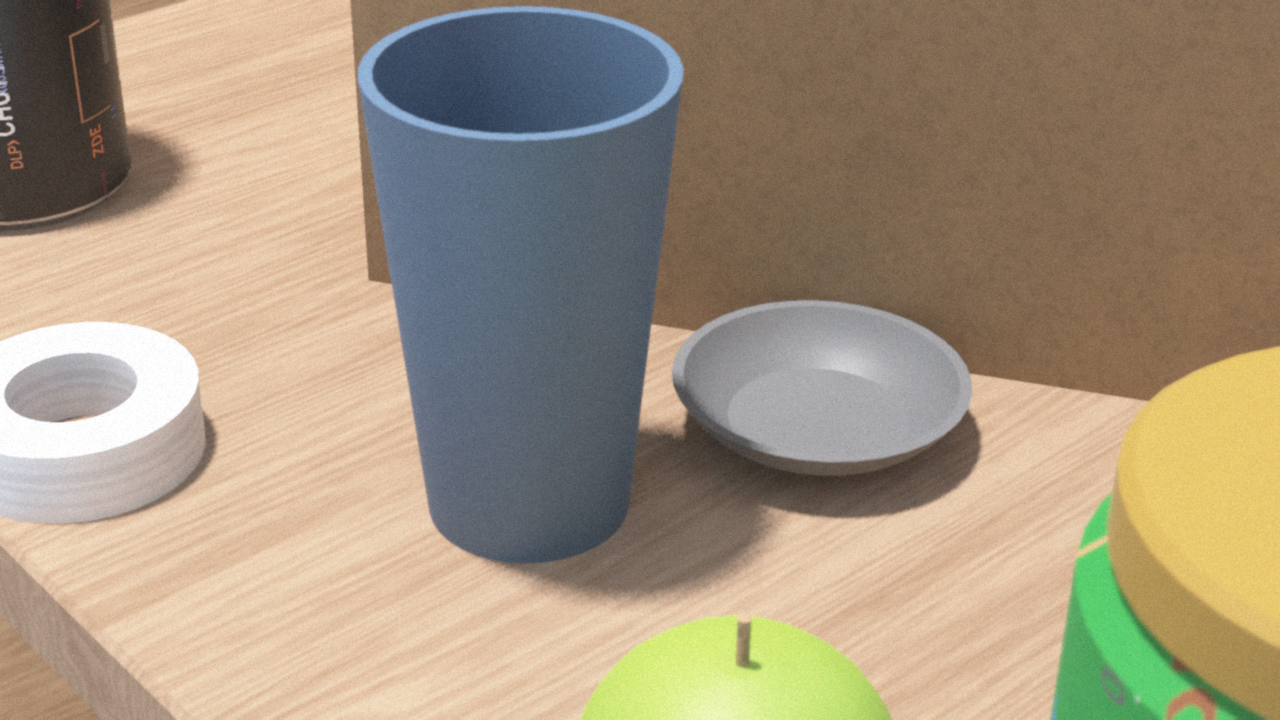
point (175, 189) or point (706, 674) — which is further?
point (175, 189)

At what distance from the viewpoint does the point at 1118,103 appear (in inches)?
19.61

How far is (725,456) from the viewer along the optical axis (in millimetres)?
514

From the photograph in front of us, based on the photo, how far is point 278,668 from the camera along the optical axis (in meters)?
0.44

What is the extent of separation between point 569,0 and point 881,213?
0.10 metres

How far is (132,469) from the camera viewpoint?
486mm

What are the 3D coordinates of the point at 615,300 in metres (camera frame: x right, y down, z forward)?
(-0.005, -0.013, 0.440)

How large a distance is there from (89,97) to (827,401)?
0.778ft

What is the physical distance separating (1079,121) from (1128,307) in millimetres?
53

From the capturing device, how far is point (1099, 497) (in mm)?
501

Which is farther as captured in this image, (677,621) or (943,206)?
(943,206)

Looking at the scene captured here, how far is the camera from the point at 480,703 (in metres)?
0.43

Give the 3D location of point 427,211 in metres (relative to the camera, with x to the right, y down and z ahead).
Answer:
(-0.044, -0.031, 0.424)

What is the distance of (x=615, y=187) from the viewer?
42.2cm

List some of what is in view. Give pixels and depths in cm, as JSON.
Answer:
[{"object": "cup", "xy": [523, 261], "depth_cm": 42.4}]

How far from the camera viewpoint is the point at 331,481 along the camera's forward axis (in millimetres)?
502

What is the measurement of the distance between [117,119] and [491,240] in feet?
0.78

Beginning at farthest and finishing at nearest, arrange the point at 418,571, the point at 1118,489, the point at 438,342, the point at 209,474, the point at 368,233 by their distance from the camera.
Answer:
the point at 368,233
the point at 209,474
the point at 418,571
the point at 438,342
the point at 1118,489
